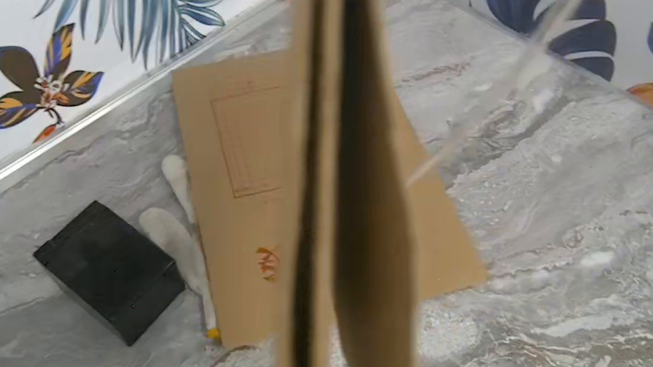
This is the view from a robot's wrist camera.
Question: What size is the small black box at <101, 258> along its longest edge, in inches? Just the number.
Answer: 4.3

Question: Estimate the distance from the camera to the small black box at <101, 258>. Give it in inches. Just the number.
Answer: 17.2

